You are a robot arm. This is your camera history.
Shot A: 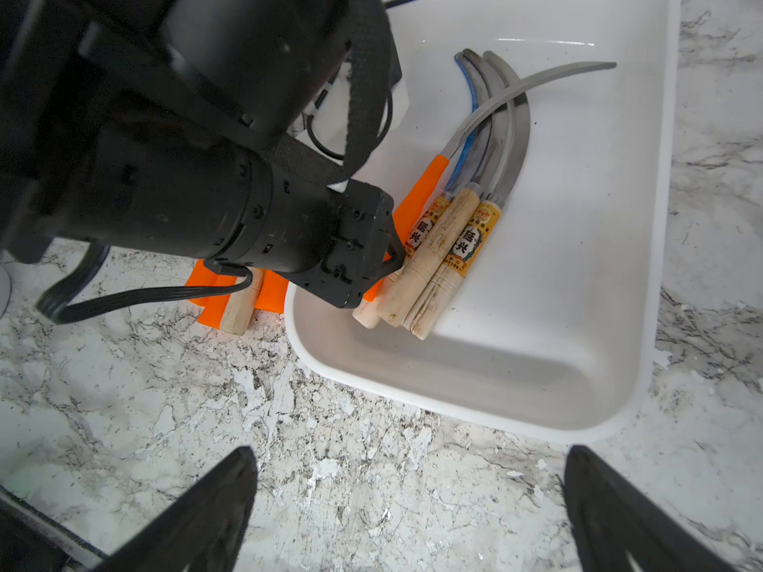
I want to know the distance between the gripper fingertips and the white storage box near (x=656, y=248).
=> Roughly 20.2 cm
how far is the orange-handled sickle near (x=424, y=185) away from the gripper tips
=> Roughly 24.5 cm
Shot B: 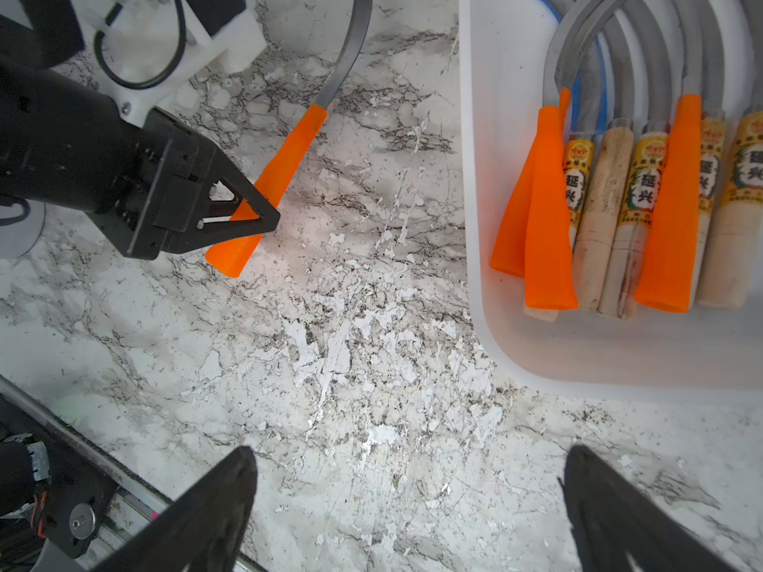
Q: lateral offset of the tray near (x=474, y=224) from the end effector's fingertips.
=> Right: 4.4 cm
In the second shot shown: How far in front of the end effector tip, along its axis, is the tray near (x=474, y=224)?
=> Roughly 13.1 cm
